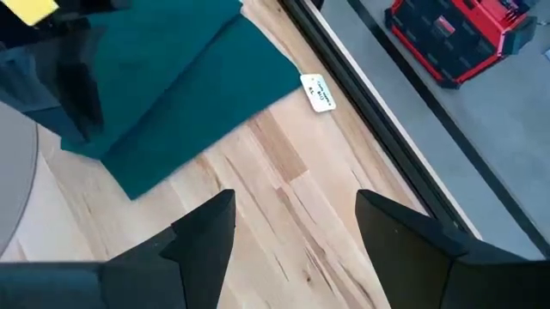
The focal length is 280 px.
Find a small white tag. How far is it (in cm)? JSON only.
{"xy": [318, 93], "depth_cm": 33.7}
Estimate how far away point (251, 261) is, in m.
0.272
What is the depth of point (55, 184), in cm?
25.6
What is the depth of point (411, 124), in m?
1.370
